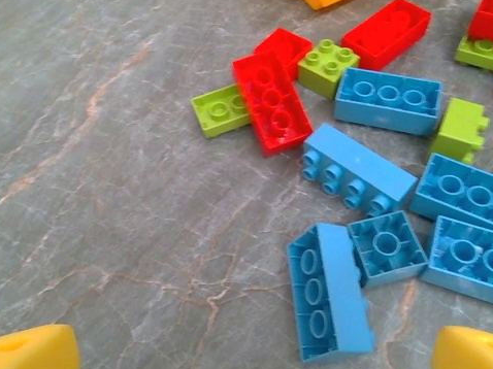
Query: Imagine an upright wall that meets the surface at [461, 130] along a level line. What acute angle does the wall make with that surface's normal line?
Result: 1°
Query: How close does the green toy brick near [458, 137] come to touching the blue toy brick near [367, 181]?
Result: 3 cm
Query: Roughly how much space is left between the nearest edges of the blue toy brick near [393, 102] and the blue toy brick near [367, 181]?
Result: 3 cm
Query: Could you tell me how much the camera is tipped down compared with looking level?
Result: 58°
